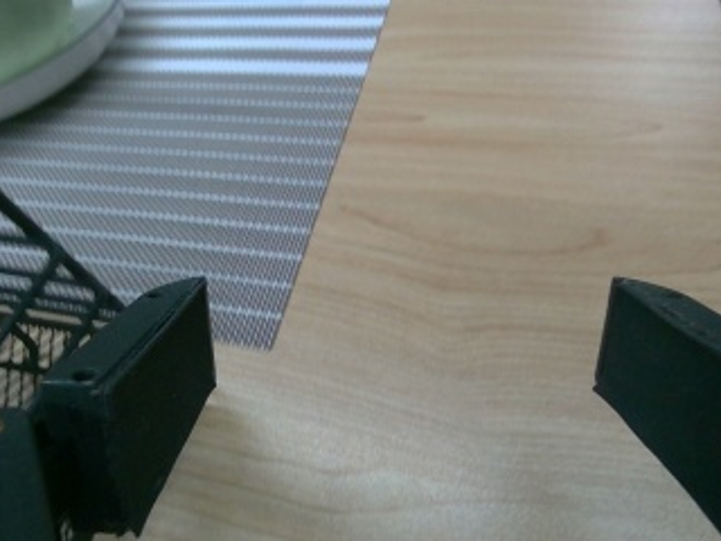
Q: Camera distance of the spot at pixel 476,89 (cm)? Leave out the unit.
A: 22.8
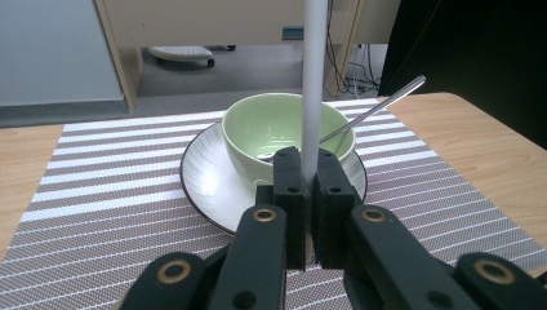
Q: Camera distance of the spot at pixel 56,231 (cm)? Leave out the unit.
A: 23.5
